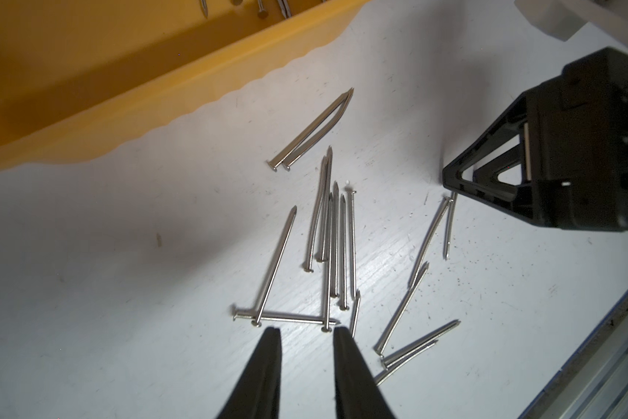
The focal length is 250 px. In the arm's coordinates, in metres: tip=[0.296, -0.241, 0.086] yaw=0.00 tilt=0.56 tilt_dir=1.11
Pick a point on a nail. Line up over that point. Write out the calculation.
Nail: at (293, 211)
Going straight down, the gripper lands at: (281, 280)
Gap right in the image ≈ 0.008 m
Gap up in the image ≈ 0.043 m
Image right, in the arm's axes = (cos(yaw), sin(yaw)) = (cos(0.00), sin(0.00)) = (1.000, 0.000)
Image up, in the arm's axes = (-sin(yaw), cos(yaw)) = (0.000, 1.000)
Move = gap right × image right + gap up × image up = 0.008 × (1.000, 0.000) + 0.043 × (0.000, 1.000) = (0.008, 0.043) m
Target = tip + move = (0.296, -0.241) + (0.008, 0.043) = (0.304, -0.198) m
Length of the move = √(0.008² + 0.043²) = 0.044 m
Lined up before the move (within 0.02 m)? 0.044 ≥ 0.02, so no
